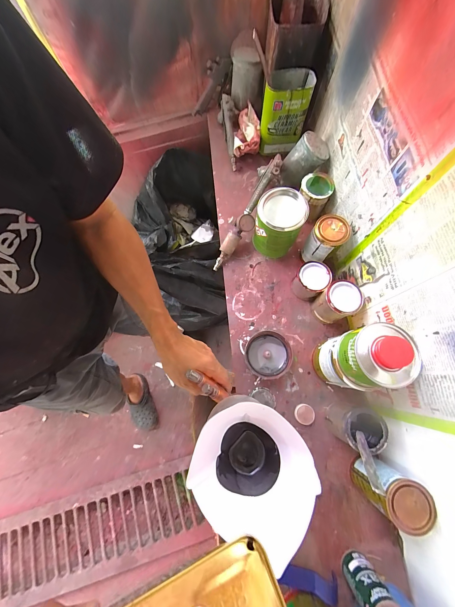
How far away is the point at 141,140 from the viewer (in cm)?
81.4

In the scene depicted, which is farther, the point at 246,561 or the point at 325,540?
the point at 325,540

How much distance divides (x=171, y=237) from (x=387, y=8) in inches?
32.09

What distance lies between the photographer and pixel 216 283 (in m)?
0.98

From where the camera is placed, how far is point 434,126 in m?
0.32

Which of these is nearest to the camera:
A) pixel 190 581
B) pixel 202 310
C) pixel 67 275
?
pixel 190 581

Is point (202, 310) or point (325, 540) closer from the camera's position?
point (325, 540)

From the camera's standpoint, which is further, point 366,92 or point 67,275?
point 366,92

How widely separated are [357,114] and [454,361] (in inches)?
18.72

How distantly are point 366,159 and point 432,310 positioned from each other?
0.987ft

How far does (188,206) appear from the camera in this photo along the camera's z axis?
3.415 ft

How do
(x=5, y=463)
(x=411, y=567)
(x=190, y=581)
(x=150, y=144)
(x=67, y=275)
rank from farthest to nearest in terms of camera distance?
(x=5, y=463) → (x=150, y=144) → (x=411, y=567) → (x=67, y=275) → (x=190, y=581)

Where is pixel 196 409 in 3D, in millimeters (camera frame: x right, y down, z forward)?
(-75, 258, 587)

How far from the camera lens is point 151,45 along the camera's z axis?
2.036 feet

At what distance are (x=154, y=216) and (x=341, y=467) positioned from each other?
3.208ft

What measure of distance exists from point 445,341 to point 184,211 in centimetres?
96.7

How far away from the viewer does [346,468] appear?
0.50 meters

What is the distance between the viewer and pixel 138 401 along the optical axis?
1.11 meters

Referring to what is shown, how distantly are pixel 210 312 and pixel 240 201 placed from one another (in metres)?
0.49

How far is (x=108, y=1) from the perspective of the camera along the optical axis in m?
0.53

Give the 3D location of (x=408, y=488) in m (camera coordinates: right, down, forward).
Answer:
(0.288, 0.293, 0.381)

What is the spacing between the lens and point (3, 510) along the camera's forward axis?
1.07 metres

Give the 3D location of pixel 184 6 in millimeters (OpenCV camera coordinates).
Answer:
(-100, -683, 553)
